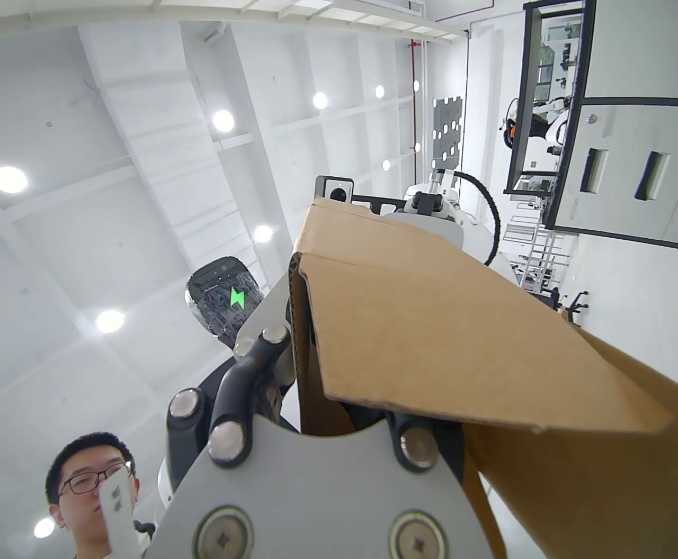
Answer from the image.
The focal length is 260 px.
[INFO] estimated depth of the spot at pixel (215, 113) (inches): 148.5
[INFO] dist the spot at pixel (215, 113) to the spot at pixel (450, 423) (inches): 189.1
[INFO] front-most of the spot at pixel (547, 227), the spot at pixel (573, 148): spot at pixel (573, 148)
[INFO] the spot at pixel (426, 424) camera range (inches): 2.4
[INFO] the spot at pixel (599, 229) depth value (inches): 27.8
[INFO] the spot at pixel (426, 424) to the spot at pixel (103, 229) dist (inches): 166.1
